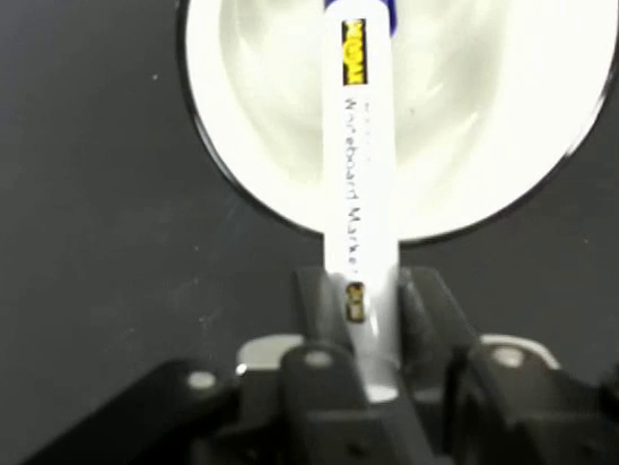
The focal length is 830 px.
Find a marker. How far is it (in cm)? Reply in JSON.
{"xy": [359, 17], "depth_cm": 18.4}
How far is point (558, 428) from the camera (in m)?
0.102
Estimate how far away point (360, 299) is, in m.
0.169
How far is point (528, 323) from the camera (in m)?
0.297
